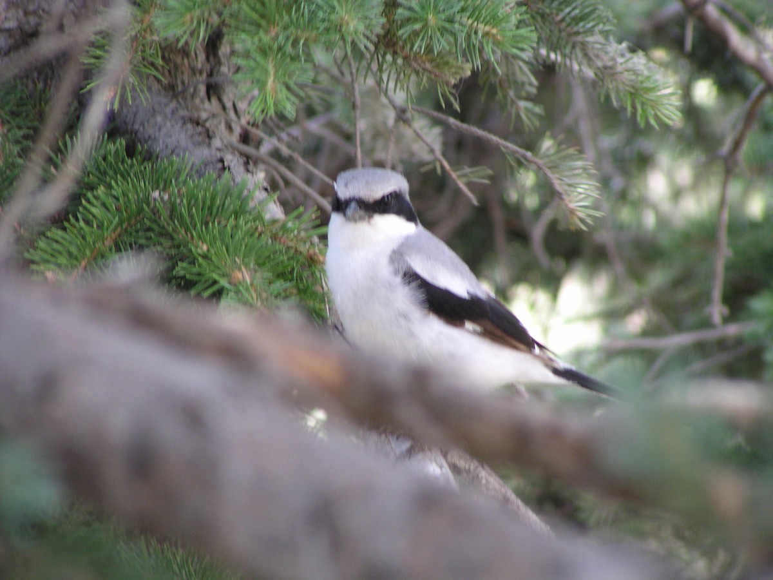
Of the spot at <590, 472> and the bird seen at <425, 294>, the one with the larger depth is the bird seen at <425, 294>.
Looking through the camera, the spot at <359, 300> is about 642mm away.
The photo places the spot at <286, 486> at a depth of 348mm.
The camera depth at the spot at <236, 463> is 348mm.
